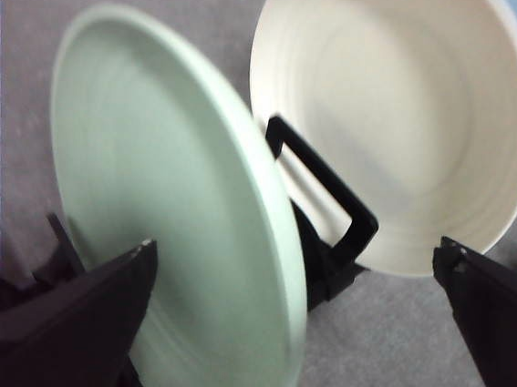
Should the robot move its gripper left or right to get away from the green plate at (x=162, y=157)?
right
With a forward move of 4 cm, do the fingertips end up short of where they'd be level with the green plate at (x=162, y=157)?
Yes.
